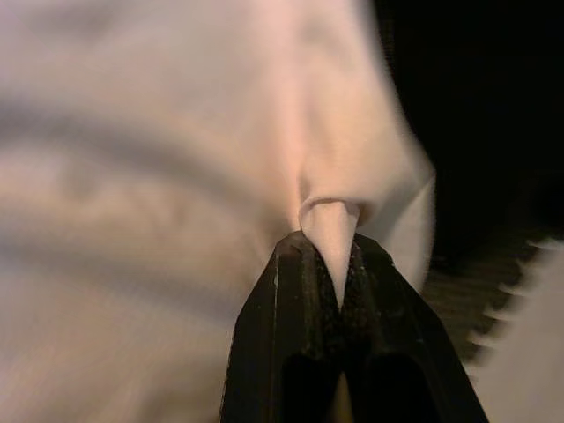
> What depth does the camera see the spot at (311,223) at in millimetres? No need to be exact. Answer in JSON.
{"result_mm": 84}
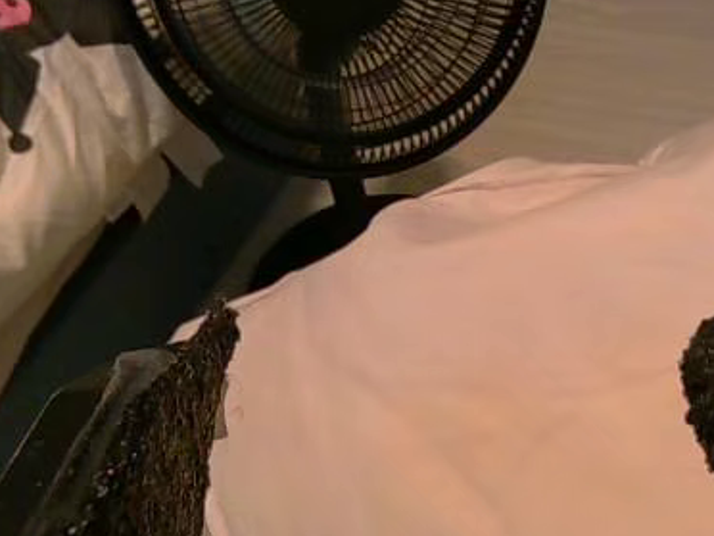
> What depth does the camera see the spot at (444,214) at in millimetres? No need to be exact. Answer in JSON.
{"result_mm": 297}
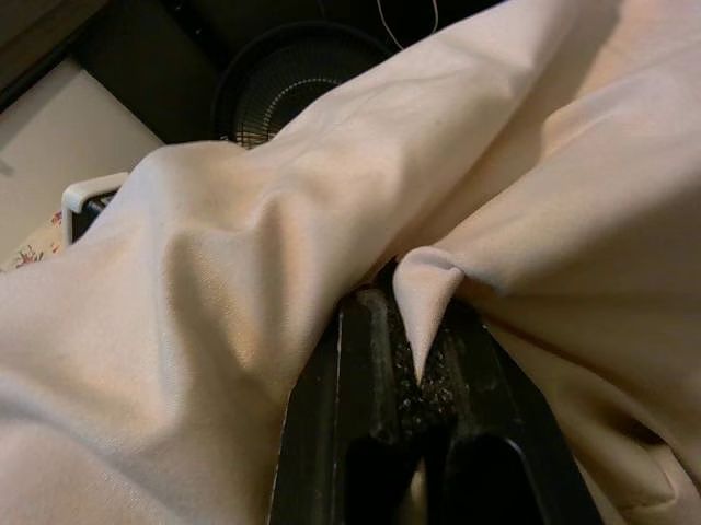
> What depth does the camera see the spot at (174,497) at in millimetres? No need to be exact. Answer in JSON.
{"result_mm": 66}
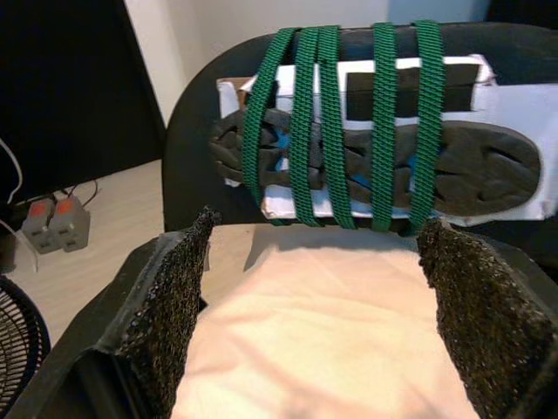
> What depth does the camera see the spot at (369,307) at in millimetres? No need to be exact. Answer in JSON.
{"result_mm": 295}
